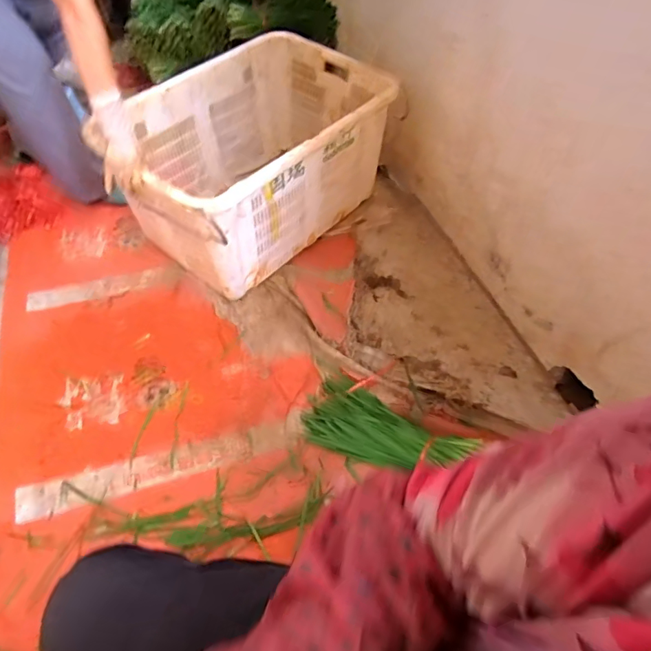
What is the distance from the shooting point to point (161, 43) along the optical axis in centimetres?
155.2

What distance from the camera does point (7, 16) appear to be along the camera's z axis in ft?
3.350

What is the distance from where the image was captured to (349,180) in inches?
50.12

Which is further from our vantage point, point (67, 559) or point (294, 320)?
point (294, 320)

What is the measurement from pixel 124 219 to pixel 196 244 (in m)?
0.439

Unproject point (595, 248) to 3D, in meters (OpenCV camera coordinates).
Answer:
(0.483, -0.138, 0.847)

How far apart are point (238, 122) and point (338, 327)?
70.6cm

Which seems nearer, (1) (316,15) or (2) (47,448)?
(2) (47,448)

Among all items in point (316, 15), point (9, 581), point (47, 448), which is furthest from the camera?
point (316, 15)

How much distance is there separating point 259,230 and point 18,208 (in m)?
0.748

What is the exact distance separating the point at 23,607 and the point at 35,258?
2.725ft

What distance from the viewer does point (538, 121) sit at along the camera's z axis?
872 mm

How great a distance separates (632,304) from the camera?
0.808m

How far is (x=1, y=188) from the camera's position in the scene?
1.339m

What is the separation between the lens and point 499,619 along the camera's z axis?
24.6 cm

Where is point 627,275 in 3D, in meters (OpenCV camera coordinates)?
(0.511, -0.084, 0.801)

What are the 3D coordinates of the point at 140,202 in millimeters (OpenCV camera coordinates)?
(-413, -274, 1049)

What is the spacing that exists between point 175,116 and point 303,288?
563 mm

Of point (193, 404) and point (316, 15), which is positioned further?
point (316, 15)

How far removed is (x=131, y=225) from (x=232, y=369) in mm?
579

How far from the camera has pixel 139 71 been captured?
5.996ft

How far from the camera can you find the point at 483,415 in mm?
971

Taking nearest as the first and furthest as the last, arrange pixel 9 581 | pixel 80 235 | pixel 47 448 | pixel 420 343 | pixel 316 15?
pixel 9 581 → pixel 47 448 → pixel 420 343 → pixel 80 235 → pixel 316 15
